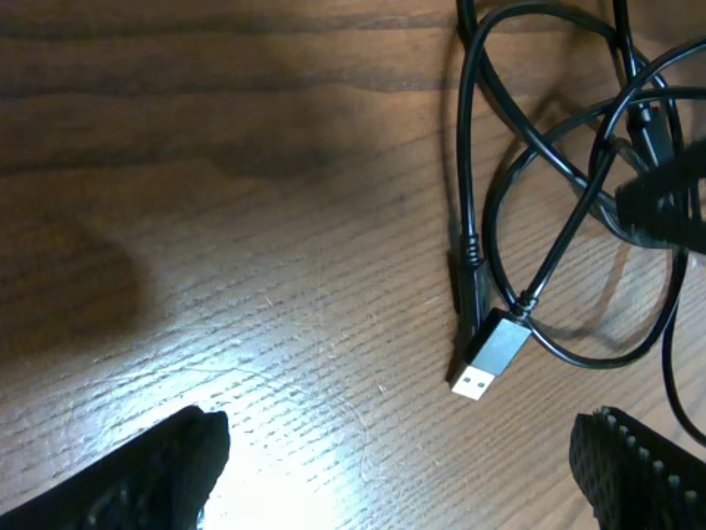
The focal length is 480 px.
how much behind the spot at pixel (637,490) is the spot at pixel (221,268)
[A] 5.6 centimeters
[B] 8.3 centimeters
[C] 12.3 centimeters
A
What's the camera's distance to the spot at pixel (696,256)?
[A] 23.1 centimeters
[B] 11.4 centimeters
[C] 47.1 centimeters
A
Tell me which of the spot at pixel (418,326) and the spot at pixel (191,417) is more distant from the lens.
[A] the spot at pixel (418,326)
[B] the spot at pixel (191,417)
A
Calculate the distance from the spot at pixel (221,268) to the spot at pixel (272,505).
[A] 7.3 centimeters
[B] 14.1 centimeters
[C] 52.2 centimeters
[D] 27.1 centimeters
A
